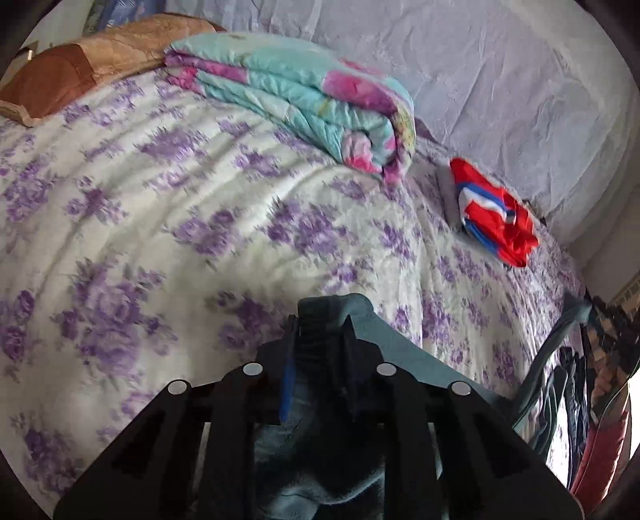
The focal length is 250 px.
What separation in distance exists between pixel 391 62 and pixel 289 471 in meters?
0.775

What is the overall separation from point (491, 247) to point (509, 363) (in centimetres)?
22.8

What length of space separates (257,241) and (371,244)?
100 millimetres

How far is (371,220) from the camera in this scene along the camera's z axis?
0.781ft

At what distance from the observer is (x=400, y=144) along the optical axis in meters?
0.283

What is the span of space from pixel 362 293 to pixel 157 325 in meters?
0.137

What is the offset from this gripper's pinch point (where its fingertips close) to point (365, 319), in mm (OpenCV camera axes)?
(29, 0, 16)

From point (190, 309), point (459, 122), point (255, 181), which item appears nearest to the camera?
point (190, 309)

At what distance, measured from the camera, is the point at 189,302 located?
12.5cm

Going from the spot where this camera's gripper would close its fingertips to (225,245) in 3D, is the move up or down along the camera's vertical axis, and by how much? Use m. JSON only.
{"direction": "up", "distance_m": 0.046}

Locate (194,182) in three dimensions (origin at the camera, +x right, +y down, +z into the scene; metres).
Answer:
(-0.099, -0.065, 0.172)

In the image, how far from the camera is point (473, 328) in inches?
9.53

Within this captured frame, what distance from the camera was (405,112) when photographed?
0.272m

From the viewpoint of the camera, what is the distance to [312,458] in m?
0.093

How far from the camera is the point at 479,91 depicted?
1.472 ft

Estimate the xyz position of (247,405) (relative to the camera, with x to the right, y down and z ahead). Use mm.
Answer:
(-21, 42, 62)

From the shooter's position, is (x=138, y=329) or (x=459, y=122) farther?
(x=459, y=122)

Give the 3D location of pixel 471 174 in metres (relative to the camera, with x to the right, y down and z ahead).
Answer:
(0.308, -0.177, 0.402)

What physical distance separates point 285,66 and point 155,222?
26.8cm

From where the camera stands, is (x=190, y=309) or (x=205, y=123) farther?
(x=205, y=123)

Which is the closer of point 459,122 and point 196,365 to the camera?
point 196,365

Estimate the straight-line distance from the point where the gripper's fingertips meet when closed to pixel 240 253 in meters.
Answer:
0.072

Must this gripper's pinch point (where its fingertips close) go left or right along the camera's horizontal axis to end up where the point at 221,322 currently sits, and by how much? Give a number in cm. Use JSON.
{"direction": "left", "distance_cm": 5.4}

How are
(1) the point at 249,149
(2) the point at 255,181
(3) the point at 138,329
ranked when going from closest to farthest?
(3) the point at 138,329 → (2) the point at 255,181 → (1) the point at 249,149

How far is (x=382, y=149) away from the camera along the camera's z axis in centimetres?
29.2

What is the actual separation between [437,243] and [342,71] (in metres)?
0.276

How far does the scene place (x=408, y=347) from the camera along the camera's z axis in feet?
0.474
